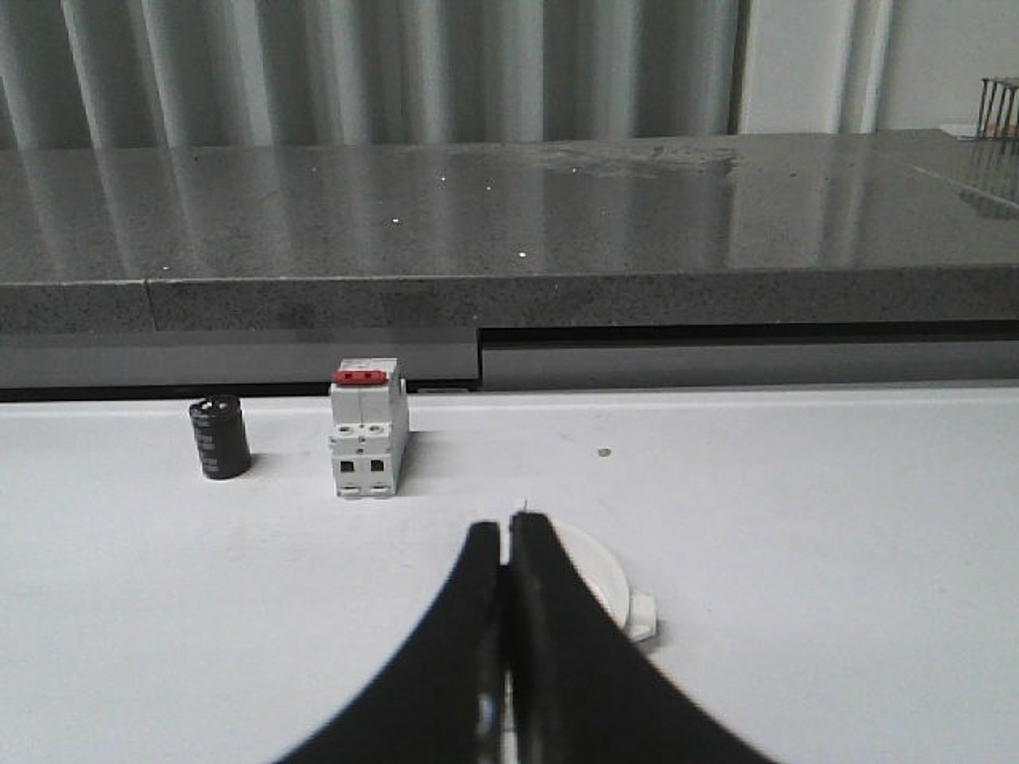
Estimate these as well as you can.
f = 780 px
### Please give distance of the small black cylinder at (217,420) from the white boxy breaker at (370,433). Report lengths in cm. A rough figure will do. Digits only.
10

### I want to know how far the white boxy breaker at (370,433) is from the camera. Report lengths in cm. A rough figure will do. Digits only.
46

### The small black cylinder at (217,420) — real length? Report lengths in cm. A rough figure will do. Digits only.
5

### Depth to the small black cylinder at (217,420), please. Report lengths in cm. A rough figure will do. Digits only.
48

